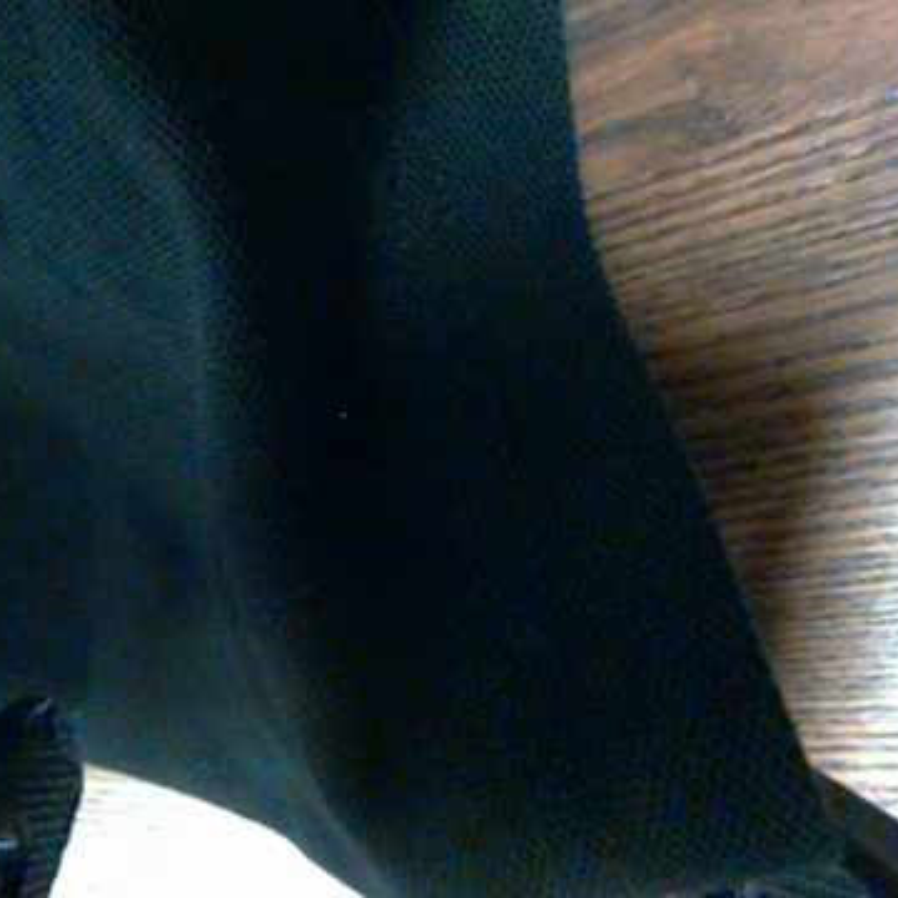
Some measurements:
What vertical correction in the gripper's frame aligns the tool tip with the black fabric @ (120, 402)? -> 33 millimetres up
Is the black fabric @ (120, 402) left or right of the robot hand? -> Left
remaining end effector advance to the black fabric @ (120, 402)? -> 24 millimetres
